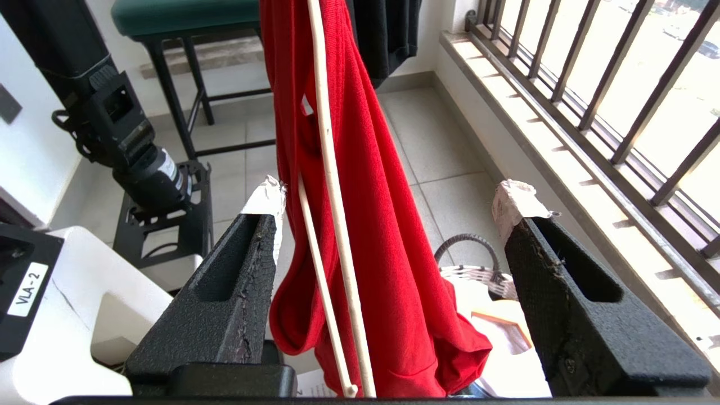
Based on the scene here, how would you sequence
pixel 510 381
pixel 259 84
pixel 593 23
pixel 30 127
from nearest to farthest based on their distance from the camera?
pixel 510 381 → pixel 593 23 → pixel 30 127 → pixel 259 84

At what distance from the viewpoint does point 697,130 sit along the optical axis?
27.05 inches

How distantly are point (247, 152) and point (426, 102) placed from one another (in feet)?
2.635

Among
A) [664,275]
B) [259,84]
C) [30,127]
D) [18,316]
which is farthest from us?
[259,84]

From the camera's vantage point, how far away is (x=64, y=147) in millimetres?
1321

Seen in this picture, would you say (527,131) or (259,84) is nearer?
(527,131)

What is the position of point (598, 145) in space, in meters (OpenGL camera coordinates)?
(0.564, 0.135, -0.870)

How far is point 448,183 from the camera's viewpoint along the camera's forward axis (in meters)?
1.290

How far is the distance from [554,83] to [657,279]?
593 millimetres

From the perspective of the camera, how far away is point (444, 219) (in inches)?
46.52

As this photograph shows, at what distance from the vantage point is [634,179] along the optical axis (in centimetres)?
79.6

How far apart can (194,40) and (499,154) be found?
1262 millimetres

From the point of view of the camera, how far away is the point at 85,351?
0.901 feet

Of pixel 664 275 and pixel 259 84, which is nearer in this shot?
pixel 664 275

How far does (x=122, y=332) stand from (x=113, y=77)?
309 millimetres

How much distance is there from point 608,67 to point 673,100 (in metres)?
0.148

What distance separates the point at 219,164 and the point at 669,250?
4.586 ft

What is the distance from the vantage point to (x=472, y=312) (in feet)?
2.030

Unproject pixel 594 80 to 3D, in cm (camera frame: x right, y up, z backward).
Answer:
(57.7, 30.3, -90.9)

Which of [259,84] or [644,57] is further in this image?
[259,84]

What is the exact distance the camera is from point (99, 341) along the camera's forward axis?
0.370 meters

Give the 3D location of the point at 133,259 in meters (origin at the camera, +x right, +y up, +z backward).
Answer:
(-0.356, -0.089, -0.564)

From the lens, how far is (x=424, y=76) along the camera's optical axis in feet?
5.388
